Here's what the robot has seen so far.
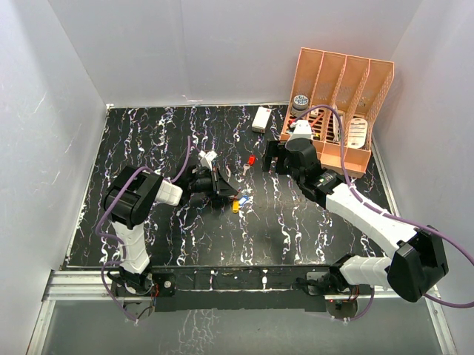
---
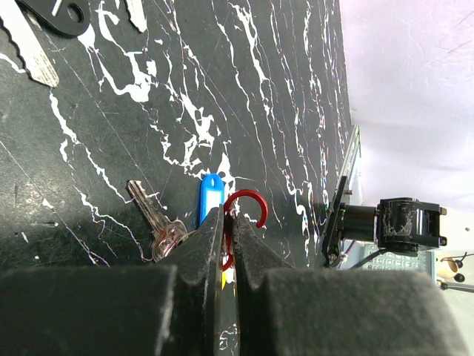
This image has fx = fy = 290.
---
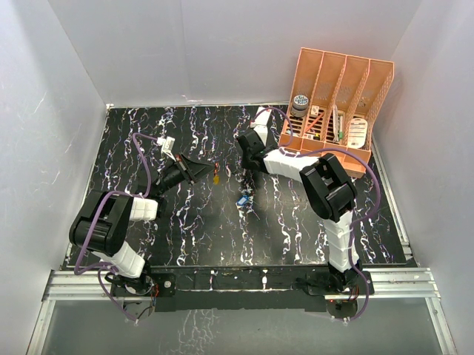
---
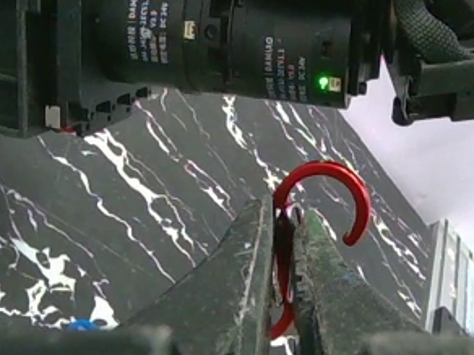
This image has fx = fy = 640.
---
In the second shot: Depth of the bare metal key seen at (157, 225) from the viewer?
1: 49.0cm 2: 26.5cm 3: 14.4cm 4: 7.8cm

3

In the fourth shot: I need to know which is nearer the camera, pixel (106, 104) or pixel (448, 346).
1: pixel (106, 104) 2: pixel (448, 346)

2

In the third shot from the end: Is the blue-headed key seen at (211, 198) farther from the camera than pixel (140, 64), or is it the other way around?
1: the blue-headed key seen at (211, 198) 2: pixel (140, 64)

1

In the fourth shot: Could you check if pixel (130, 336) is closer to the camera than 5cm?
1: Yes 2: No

1

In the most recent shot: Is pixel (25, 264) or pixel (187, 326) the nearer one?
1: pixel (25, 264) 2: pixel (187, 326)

2

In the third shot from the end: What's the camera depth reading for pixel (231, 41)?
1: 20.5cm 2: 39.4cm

1

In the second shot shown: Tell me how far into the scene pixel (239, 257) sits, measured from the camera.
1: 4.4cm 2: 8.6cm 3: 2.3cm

2

